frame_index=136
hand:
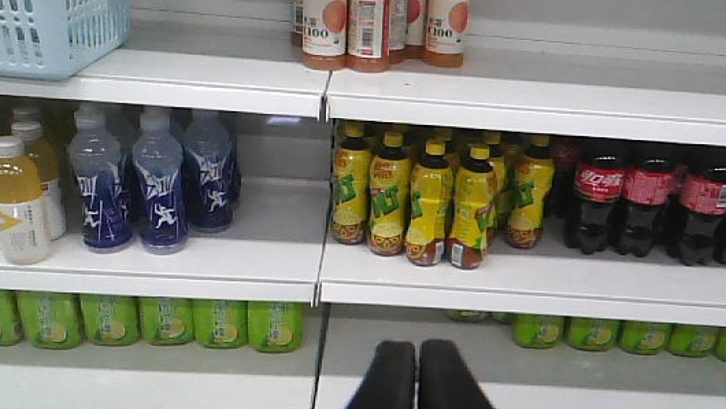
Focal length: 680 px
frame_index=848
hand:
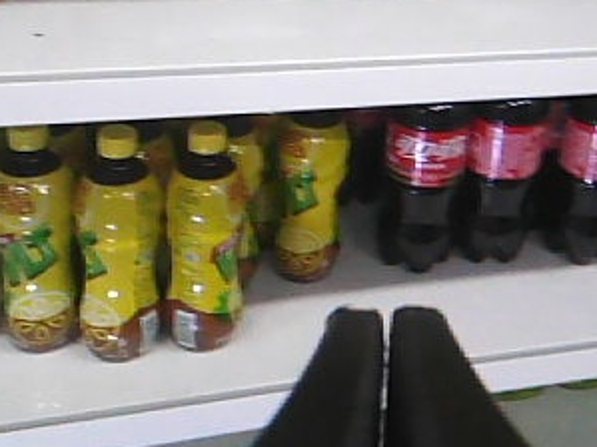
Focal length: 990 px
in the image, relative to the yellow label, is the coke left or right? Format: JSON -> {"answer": "right"}
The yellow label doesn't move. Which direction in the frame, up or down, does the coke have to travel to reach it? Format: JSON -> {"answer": "down"}
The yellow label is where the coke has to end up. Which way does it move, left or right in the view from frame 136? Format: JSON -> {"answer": "left"}
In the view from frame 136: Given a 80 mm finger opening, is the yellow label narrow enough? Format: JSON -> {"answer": true}
